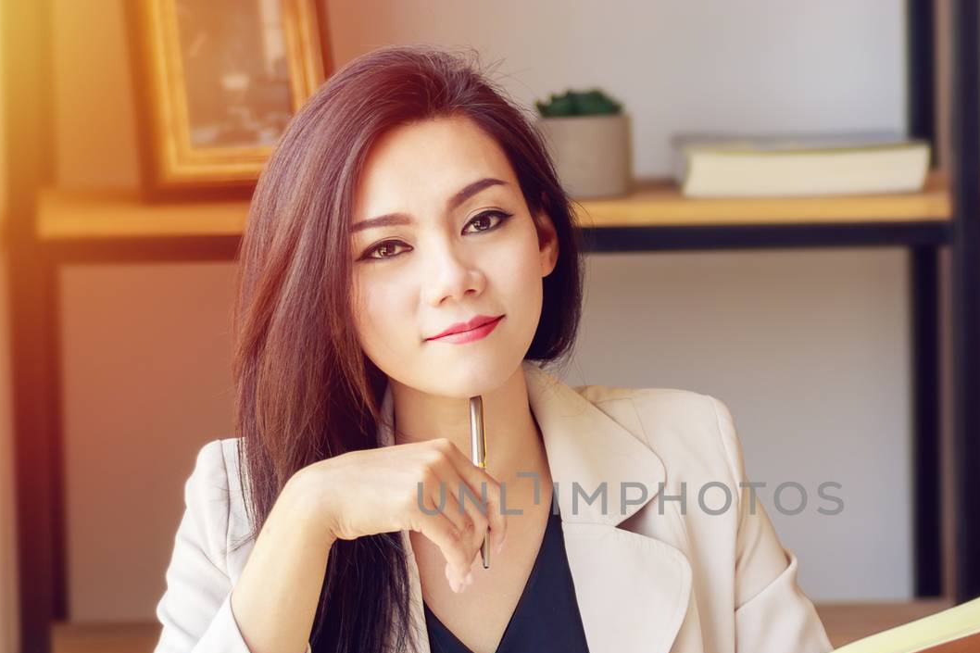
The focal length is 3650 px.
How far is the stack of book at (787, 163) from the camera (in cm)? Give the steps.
Edges: (682, 167), (930, 167)
Real size ≈ 18.9 cm
Size in the image = 930 - 682 = 248 px
Depth = focal length × real size / size in the image = 3650 × 18.9 / 248 = 278.2 cm
